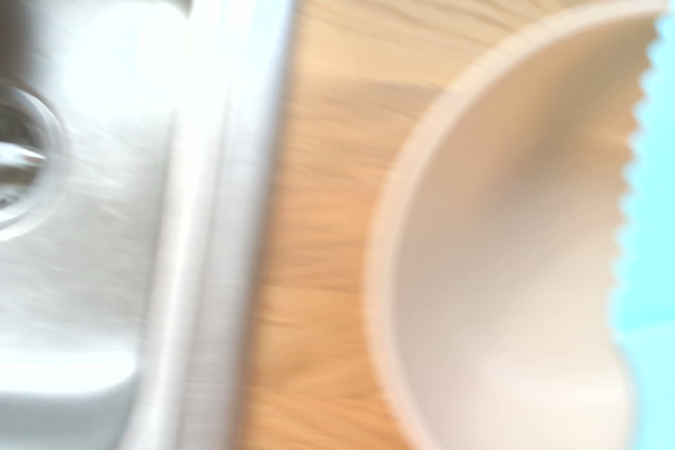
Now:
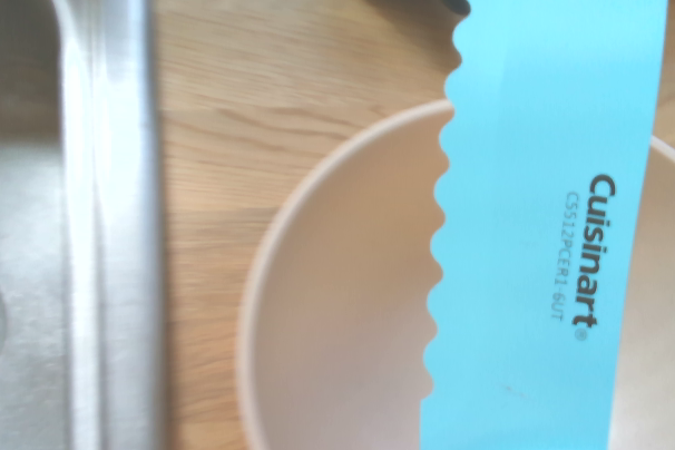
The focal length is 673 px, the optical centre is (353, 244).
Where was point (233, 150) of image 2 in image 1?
[368, 15]
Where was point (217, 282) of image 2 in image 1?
[328, 153]
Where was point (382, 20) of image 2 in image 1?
out of view
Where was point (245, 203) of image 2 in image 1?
[370, 75]
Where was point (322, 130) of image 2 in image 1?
[465, 11]
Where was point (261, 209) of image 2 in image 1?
[385, 85]
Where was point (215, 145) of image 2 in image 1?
[350, 5]
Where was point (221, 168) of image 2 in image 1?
[351, 32]
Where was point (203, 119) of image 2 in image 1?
out of view
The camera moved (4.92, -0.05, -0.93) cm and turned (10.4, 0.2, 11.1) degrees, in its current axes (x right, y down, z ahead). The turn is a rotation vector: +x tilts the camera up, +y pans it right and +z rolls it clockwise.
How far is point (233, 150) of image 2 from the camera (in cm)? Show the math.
In image 1: (368, 15)
Lens distortion: small
With the camera's turn undone = (368, 15) rotated by (-10.4, -0.2, -11.1) degrees = (334, 146)
Parallax in x = 334 - 233 = 101 px
Pixels from centre = 334 - 353 = -19 px
Depth = (focal length · move right - pixels from centre · move ahead) / parallax = (673 · 4.92 - (-19) · (-0.93)) / 101 = (3311.16 - 17.67) / 101 = 3293.49 / 101 = 32.6 cm
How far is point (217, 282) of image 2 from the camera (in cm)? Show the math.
In image 1: (328, 153)
Lens distortion: small
With the camera's turn undone = (328, 153) rotated by (-10.4, -0.2, -11.1) degrees = (321, 282)
Parallax in x = 321 - 217 = 104 px
Pixels from centre = 321 - 353 = -32 px
Depth = (focal length · move right - pixels from centre · move ahead) / parallax = (673 · 4.92 - (-32) · (-0.93)) / 104 = (3311.16 - 29.76) / 104 = 3281.4 / 104 = 31.6 cm
